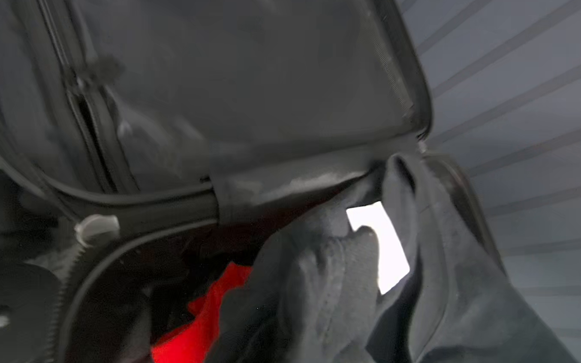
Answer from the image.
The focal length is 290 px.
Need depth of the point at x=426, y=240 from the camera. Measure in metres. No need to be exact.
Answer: ~0.21 metres
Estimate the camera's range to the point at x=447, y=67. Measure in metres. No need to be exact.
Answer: ~0.40 metres
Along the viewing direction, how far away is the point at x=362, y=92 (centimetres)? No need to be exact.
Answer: ~30 centimetres
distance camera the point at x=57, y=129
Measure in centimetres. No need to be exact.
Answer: ~13 centimetres
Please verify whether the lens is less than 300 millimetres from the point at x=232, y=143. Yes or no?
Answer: yes
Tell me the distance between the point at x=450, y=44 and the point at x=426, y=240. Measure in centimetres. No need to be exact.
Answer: ~29 centimetres
